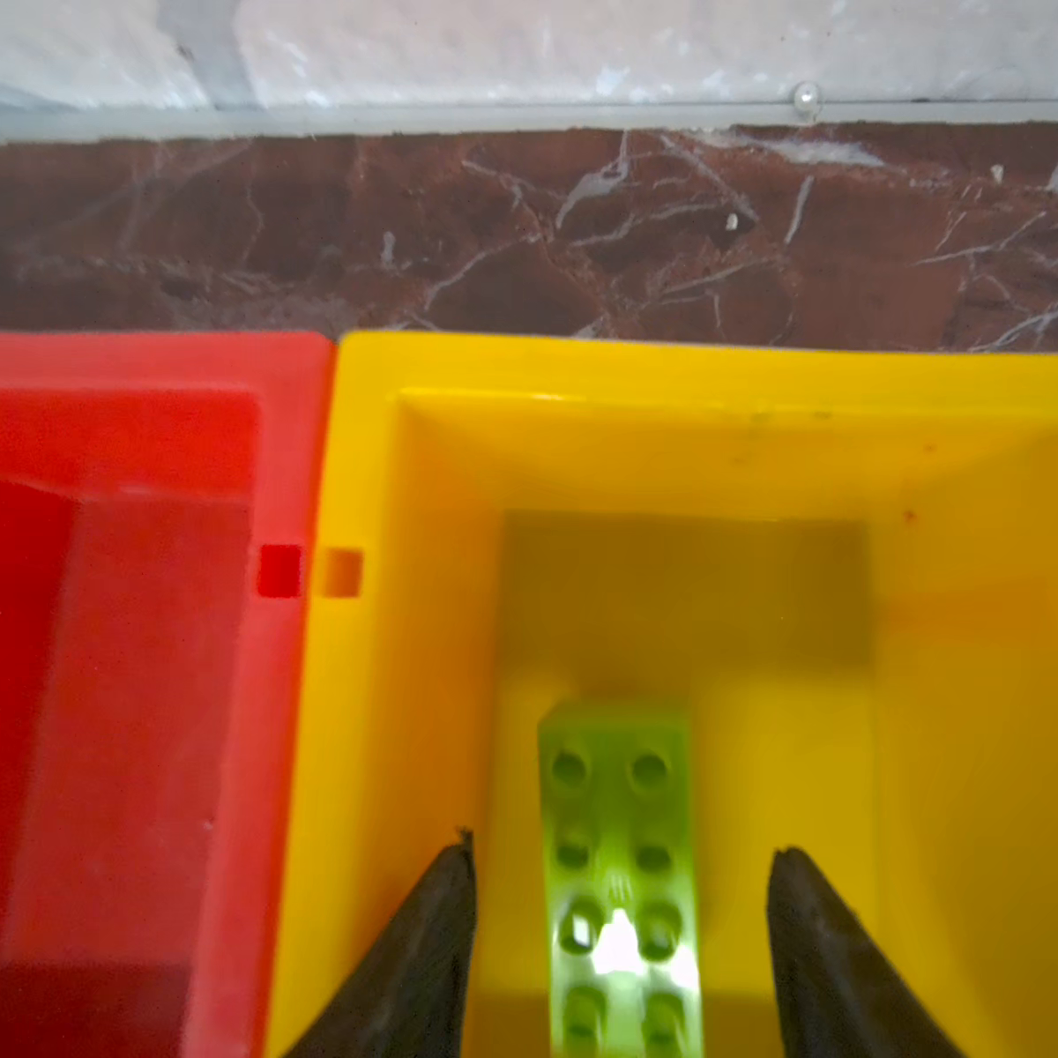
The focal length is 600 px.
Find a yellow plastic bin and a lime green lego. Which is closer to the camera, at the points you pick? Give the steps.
Yellow plastic bin: pixel (844, 548), depth ≈ 15.9 cm
Lime green lego: pixel (614, 751), depth ≈ 12.1 cm
Comparison: 12.1 < 15.9
Closer to the camera: lime green lego
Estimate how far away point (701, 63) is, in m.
0.194
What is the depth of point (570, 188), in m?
0.181
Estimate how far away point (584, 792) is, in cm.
12.0
